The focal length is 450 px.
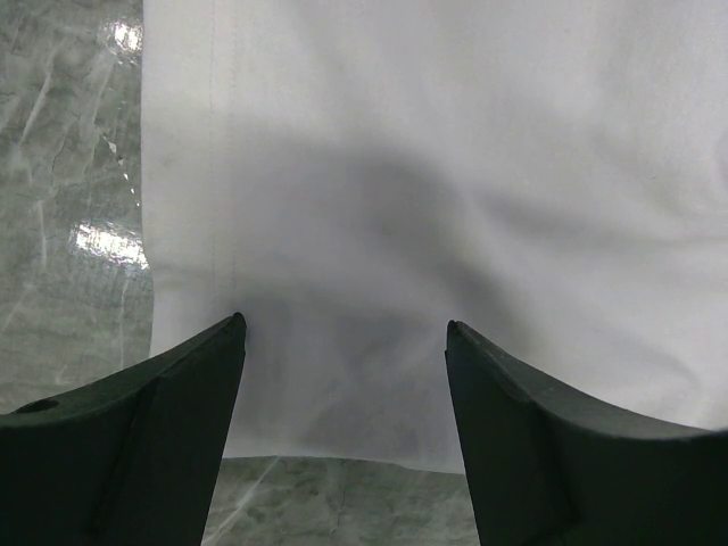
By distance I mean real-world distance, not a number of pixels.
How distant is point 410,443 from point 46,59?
0.577 feet

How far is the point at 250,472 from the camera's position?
0.558 feet

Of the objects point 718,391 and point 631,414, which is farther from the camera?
point 718,391

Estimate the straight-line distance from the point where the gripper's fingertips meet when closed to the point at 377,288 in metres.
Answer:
0.019

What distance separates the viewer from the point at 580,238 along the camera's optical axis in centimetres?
16.6

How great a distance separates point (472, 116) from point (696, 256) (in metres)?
0.110

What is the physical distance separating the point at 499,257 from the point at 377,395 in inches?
2.71

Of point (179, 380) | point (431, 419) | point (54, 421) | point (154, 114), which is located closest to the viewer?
point (54, 421)

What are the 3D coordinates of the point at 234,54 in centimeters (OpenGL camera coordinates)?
(-3.8, 6.6, -13.1)

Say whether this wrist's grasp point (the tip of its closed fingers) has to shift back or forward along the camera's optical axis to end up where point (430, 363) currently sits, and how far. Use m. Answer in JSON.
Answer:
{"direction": "forward", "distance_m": 0.020}

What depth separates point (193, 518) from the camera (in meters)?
0.107

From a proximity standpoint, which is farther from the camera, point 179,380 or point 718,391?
point 718,391

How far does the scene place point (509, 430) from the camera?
8.6cm

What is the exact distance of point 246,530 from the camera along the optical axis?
0.581 feet

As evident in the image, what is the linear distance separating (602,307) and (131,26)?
0.616 ft

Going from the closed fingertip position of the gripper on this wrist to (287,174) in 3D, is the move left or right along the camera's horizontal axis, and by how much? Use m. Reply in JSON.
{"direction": "left", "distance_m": 0.018}

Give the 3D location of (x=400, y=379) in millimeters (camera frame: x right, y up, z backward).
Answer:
(15, -39, -169)

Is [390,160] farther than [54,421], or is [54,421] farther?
[390,160]

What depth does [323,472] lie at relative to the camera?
0.175 m

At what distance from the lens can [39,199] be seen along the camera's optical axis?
13.3cm

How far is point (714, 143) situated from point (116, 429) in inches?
8.19

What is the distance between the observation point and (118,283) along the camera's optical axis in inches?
5.66

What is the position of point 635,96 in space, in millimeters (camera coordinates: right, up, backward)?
(96, 63, -154)

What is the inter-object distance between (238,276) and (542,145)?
11.4 cm

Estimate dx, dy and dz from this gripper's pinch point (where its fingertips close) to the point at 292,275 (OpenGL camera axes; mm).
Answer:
(-18, 18, -2)

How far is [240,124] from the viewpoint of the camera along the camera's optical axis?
0.137 m

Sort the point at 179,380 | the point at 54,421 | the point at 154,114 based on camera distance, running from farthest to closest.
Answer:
the point at 154,114 → the point at 179,380 → the point at 54,421
